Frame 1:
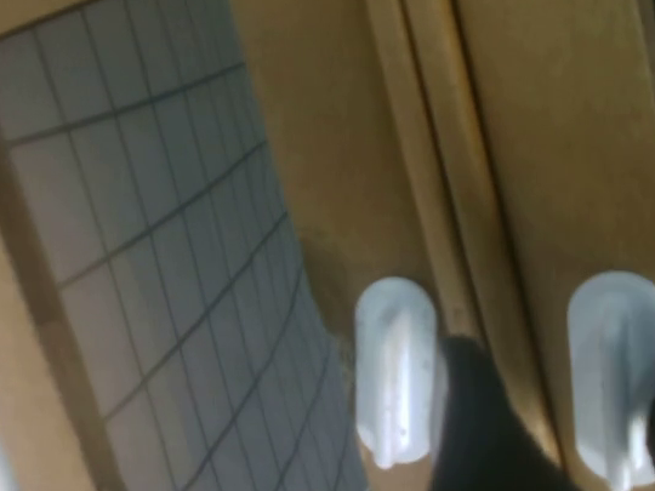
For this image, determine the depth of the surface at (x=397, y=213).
The surface at (x=397, y=213) sits about 5.2 inches away.

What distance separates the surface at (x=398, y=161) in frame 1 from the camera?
Roughly 5.1 inches.

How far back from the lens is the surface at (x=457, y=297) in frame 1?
Roughly 5.3 inches.

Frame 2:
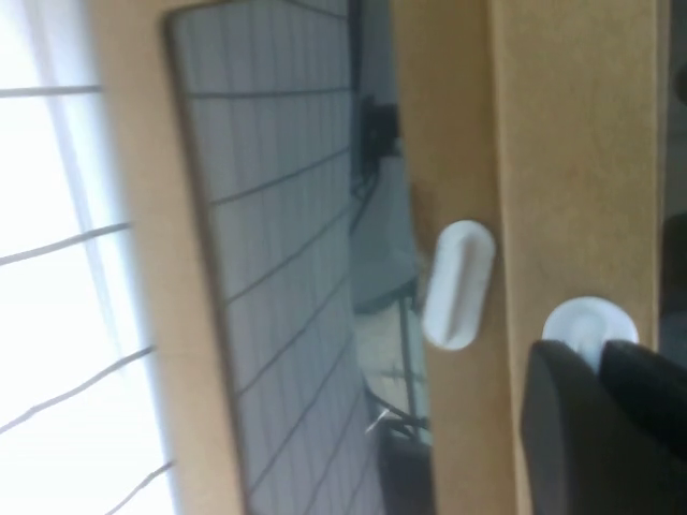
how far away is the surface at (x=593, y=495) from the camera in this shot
2.6 inches.

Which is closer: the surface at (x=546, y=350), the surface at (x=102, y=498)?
The surface at (x=546, y=350) is in front.

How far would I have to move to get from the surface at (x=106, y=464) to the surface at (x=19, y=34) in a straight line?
Best guess: 6.0 inches.

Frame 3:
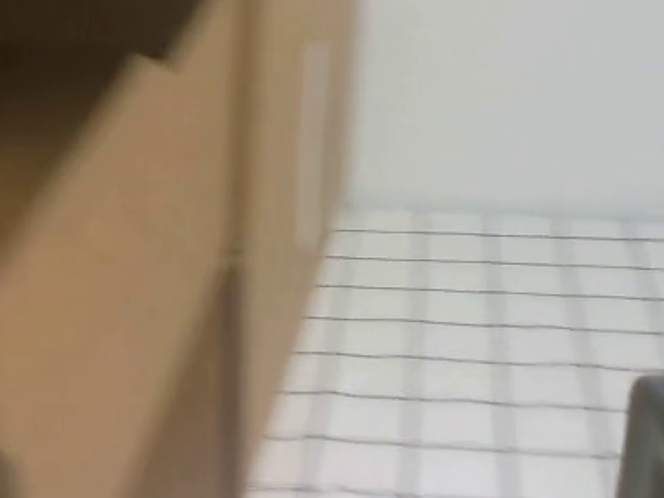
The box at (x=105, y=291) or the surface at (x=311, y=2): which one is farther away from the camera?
Looks like the surface at (x=311, y=2).

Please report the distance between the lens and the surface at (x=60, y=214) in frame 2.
About 8.7 inches.

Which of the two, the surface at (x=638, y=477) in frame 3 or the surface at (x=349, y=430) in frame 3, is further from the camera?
The surface at (x=349, y=430) in frame 3 is more distant.

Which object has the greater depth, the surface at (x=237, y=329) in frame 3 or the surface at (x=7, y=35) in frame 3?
Probably the surface at (x=7, y=35) in frame 3.

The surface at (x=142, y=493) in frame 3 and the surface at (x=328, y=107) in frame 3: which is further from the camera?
The surface at (x=328, y=107) in frame 3 is more distant.

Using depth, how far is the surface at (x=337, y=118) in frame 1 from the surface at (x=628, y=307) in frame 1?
Looks like 2.2 inches.

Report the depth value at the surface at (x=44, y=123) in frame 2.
8.2 inches.

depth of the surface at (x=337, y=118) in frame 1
Roughly 5.1 inches.

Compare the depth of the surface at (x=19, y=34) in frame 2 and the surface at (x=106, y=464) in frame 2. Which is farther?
The surface at (x=106, y=464) in frame 2, I'd say.

